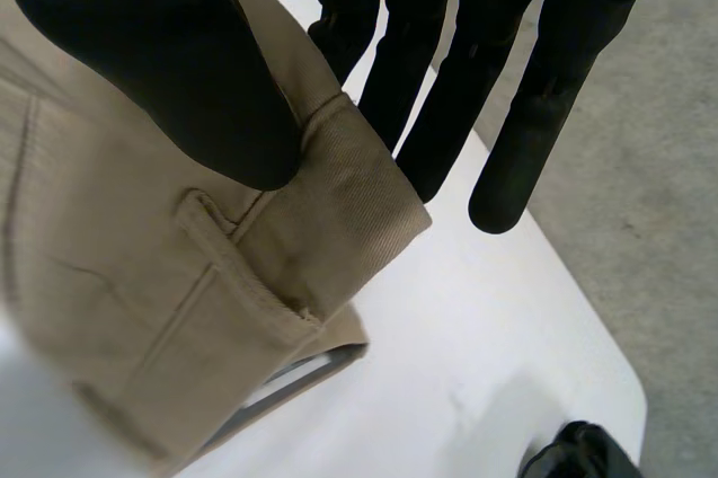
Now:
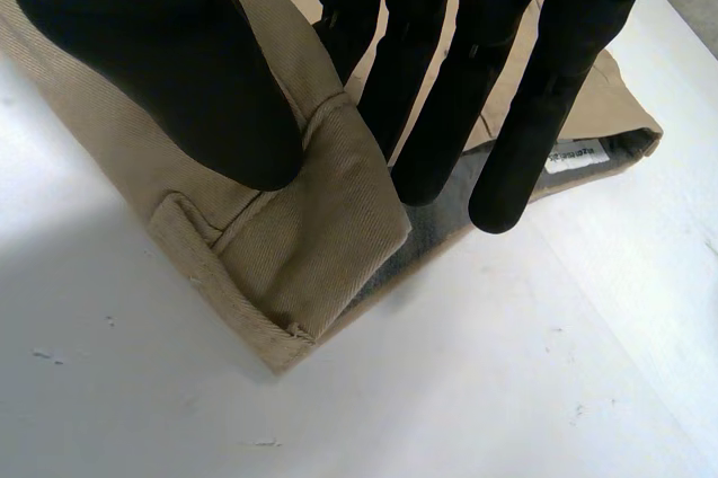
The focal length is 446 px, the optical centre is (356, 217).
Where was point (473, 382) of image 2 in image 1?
out of view
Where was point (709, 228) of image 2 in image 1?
[459, 379]
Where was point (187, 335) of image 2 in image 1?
out of view
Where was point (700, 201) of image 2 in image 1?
[458, 353]
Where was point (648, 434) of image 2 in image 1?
out of view
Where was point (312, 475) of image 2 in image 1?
out of view
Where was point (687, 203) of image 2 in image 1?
[442, 359]
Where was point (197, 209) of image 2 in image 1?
moved
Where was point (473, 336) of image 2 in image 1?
out of view
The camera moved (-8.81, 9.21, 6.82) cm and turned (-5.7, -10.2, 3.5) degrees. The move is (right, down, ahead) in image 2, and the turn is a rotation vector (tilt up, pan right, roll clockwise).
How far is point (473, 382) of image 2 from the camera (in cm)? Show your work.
Match in image 1: out of view, so can't triangulate
Depth ≈ 16.8 cm
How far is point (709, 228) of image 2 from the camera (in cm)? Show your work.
Match in image 1: (459, 379)
Lens distortion: small
Corrected for the turn = (459, 379) rotated by (5.7, 10.2, -3.5) degrees = (551, 329)
Shift in x = 551 − 709 = -158 px
Pixels from centre = 551 − 356 = 195 px
Depth = (focal length × move right − pixels from centre × move ahead) ÷ shift = (446 × (-8.81) − 195 × 6.82) ÷ (-158) = (-3929.26 − 1329.9) ÷ (-158) = -5259.16 ÷ (-158) = 33.3 cm
